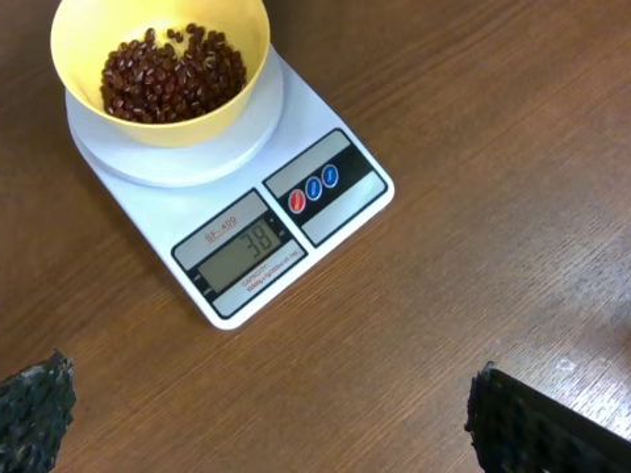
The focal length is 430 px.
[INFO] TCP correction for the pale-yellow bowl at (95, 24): 11.0cm left and 7.5cm up
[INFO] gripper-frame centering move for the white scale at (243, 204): 2.2cm left and 3.0cm down
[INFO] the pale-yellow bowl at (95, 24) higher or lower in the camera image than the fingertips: higher
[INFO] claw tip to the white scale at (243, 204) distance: 18.9cm
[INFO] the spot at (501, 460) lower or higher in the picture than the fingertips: lower
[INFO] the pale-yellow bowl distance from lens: 25.5cm
